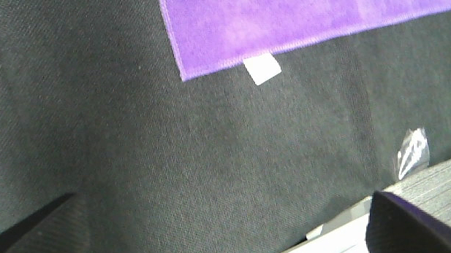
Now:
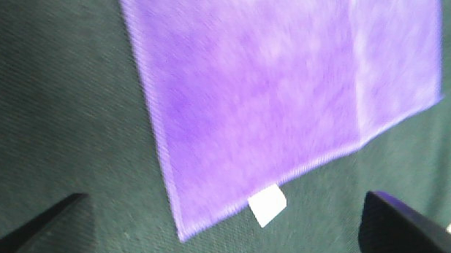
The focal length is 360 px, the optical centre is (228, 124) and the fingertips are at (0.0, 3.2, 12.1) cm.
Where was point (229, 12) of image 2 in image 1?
out of view
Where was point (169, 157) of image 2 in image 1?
[168, 11]
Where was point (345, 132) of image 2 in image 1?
[343, 14]
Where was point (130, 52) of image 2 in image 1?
out of view
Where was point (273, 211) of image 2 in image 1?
[268, 74]
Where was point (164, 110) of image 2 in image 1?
out of view
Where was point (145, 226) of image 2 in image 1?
[153, 63]
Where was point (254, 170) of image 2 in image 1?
[247, 35]
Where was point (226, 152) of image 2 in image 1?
[219, 17]
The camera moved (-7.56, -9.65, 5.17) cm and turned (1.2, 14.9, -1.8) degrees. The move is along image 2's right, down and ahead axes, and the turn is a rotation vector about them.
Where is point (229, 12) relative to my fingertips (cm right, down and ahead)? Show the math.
In image 1: out of view, so can't triangulate
Depth ≈ 20.9 cm
Right of the camera = (x - centre x) * depth / focal length = (229 - 228) * 20.9 / 360 = 0.1 cm
Down from the camera = (y - centre y) * depth / focal length = (12 - 124) * 20.9 / 360 = -6.5 cm
Offset = (right, down, depth) - fingertips = (0.1, -6.5, 20.9) - (0.0, 3.2, 12.1) = (0.1, -9.7, 8.8) cm
Would the fingertips close on that exact spot? no
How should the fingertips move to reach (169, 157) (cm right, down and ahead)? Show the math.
In image 1: (168, 11)
Lens distortion: small
Without the rotation = (168, 11) rotated by (-1.2, -14.9, 1.8) degrees = (70, 7)
Parallax in y = 7 - 157 = -150 px
Pixels from centre = 7 - 124 = -117 px
Depth = (focal length * move down - pixels from centre * move ahead) / parallax = (360 * (-9.65) - (-117) * 5.17) / (-150) = (-3474 - (-604.89)) / (-150) = -2869.11 / (-150) = 19.1 cm
Right of the camera = (x - centre x) * depth / focal length = (169 - 228) * 19.1 / 360 = -3.1 cm
Down from the camera = (y - centre y) * depth / focal length = (157 - 124) * 19.1 / 360 = 1.8 cm
Offset = (right, down, depth) - fingertips = (-3.1, 1.8, 19.1) - (0.0, 3.2, 12.1) = (-3.1, -1.4, 7.0) cm
Would the fingertips close on that exact spot? no
